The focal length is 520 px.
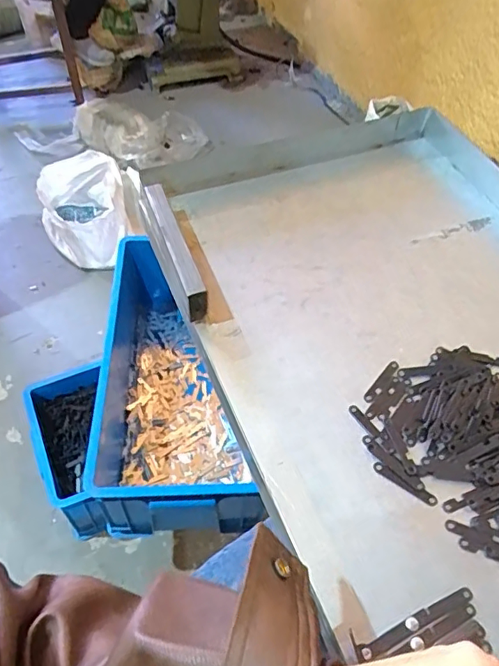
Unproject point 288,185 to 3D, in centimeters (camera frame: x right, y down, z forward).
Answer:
(4.9, -18.5, 65.7)

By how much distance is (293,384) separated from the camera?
1.503ft

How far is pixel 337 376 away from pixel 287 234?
0.648 feet

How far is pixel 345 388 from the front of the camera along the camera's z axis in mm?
458

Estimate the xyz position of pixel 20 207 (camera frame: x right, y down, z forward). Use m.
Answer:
(-0.828, -0.452, 1.892)

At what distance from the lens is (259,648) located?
0.789 feet

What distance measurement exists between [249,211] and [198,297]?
0.159 meters

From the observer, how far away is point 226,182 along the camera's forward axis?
25.70 inches

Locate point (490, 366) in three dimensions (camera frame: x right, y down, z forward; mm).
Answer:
(219, 31, 476)

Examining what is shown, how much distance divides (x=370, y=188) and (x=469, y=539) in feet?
1.399

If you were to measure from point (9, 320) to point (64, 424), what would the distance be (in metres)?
0.559

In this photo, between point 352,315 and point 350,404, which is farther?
point 352,315

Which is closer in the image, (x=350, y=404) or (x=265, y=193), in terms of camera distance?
(x=350, y=404)

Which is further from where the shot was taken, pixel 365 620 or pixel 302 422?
pixel 302 422

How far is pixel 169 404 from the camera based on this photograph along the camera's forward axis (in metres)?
1.126

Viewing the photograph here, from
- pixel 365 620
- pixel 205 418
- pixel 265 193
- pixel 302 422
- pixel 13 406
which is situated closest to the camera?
pixel 365 620

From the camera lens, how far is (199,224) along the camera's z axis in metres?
0.597

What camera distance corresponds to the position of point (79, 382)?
3.973 ft

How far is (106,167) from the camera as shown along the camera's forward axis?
178.6 cm

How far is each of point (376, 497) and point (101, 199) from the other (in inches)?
65.24

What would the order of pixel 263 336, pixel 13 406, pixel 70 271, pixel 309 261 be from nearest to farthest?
1. pixel 263 336
2. pixel 309 261
3. pixel 13 406
4. pixel 70 271

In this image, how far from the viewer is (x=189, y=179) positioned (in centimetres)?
63.2

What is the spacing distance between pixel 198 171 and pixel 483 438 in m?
0.430
